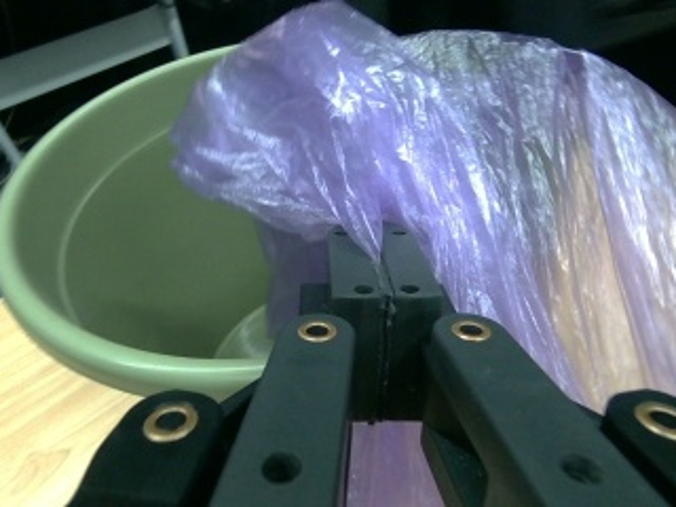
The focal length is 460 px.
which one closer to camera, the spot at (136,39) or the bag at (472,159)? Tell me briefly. Closer: the bag at (472,159)
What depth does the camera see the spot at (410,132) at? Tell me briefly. Around 12.3 cm.
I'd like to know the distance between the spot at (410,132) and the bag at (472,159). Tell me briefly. That's roughly 1.8 cm.
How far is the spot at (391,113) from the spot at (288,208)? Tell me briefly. That's roughly 4.0 cm.
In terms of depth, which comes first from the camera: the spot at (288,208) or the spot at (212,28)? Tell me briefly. The closer one is the spot at (288,208).
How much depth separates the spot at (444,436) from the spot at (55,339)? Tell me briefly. 5.0 cm, approximately.
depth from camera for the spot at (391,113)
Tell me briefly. That's 12.5 cm.
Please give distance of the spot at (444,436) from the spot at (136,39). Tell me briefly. ~207.3 cm
